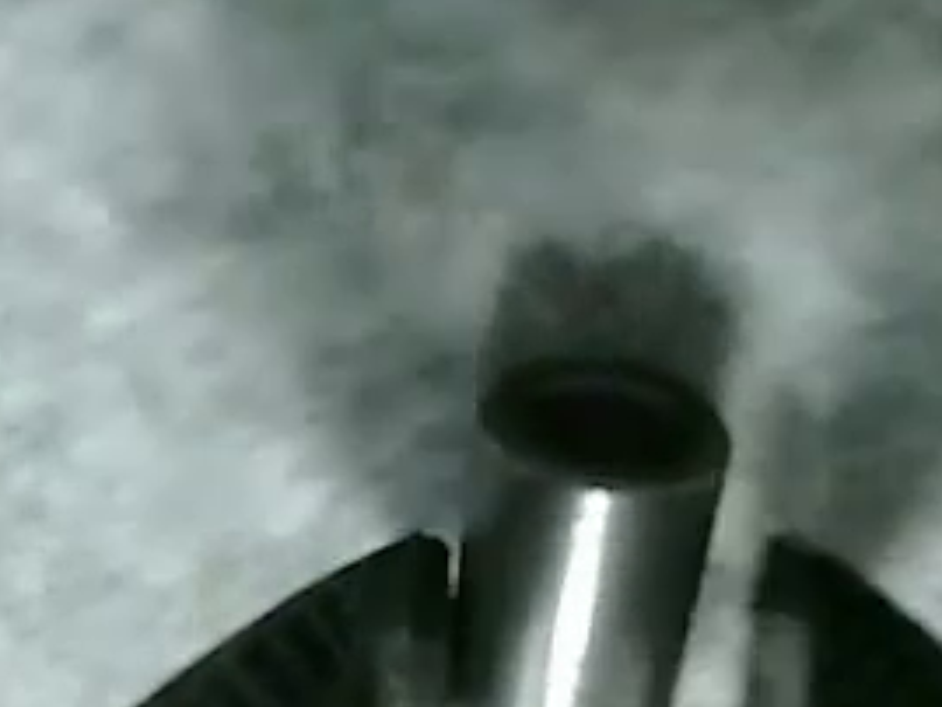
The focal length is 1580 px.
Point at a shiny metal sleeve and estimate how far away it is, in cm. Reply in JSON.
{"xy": [586, 638], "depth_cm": 10.3}
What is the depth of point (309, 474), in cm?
12.1
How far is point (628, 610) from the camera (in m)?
0.103
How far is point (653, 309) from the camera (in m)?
0.113
